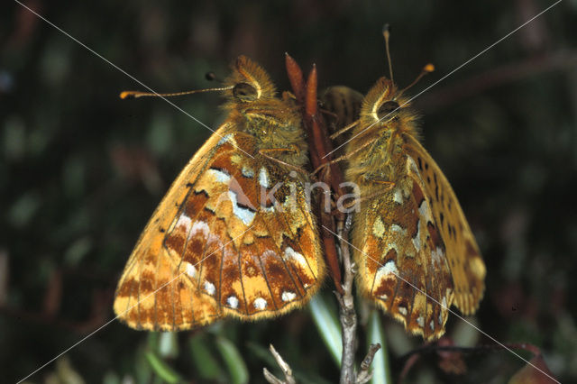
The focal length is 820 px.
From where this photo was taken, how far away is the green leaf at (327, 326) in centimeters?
~7.3 centimeters.

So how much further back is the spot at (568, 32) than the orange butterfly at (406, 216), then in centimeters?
~3.0 centimeters.

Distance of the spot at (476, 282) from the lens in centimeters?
~8.4 centimeters.

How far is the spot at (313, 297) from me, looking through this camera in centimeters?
~7.5 centimeters.

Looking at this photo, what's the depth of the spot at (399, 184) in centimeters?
~7.6 centimeters.

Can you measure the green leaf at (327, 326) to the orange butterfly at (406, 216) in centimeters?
~1.3 centimeters.

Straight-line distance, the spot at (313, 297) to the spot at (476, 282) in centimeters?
~1.9 centimeters.

